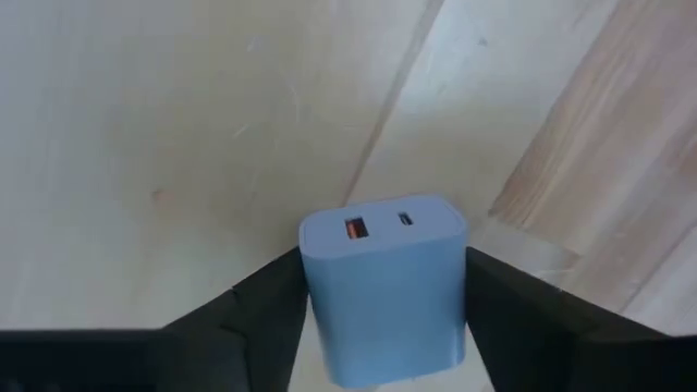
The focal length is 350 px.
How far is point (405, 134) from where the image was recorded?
0.282ft

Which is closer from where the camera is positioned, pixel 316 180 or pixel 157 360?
pixel 157 360

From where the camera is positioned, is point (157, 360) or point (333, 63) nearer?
point (157, 360)

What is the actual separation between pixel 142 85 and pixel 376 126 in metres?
0.05

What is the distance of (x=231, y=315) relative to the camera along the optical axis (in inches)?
2.50

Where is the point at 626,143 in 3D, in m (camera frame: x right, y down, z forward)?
(0.075, -0.015, 0.095)

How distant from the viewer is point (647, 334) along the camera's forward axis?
0.06 metres

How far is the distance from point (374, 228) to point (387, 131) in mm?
23

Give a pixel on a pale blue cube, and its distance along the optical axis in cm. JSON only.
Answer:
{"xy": [383, 285], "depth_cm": 7.8}

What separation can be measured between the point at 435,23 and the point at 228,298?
0.238 ft

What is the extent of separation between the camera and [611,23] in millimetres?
81

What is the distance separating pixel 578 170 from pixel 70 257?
0.443 feet

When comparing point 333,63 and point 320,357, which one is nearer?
point 333,63

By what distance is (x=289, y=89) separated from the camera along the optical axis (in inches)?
3.08

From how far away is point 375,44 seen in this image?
77 mm

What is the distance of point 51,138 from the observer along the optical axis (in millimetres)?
76

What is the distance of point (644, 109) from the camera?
91 mm

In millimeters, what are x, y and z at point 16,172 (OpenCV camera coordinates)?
(-74, -6, 78)
